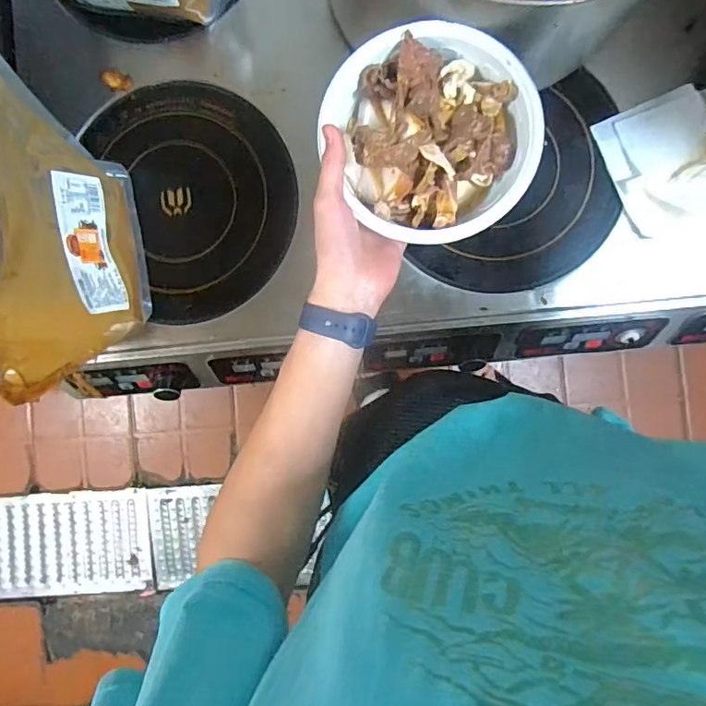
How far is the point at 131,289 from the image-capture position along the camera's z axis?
1.858 ft

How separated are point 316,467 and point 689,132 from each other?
20.79 inches

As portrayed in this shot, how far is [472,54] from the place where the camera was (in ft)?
1.36

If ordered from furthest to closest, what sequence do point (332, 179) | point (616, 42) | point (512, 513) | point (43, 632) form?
point (43, 632) → point (616, 42) → point (332, 179) → point (512, 513)

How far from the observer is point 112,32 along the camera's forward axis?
66.1 centimetres

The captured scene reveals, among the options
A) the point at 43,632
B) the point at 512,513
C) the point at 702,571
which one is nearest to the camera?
the point at 702,571

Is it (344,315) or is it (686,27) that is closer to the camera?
(344,315)

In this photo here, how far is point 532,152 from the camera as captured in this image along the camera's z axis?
1.336ft

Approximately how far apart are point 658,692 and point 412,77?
39.3 cm

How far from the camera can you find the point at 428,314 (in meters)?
0.60

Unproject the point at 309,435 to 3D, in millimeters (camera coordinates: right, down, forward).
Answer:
(-35, 59, 405)

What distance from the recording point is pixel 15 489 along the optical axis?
4.894 feet

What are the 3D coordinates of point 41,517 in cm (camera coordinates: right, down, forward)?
(-92.0, 47.0, 152.9)

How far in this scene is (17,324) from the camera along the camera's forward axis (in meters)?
0.41

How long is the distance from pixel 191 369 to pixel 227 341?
6.2 cm

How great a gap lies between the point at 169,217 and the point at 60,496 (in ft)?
4.06

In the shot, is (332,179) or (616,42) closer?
(332,179)

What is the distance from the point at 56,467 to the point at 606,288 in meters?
1.49

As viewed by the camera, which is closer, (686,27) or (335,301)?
(335,301)

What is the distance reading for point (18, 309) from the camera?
41.4cm

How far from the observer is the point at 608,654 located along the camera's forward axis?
23.7 cm

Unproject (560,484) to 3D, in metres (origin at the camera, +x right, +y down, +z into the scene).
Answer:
(0.132, 0.081, 0.363)

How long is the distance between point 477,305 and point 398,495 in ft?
0.98
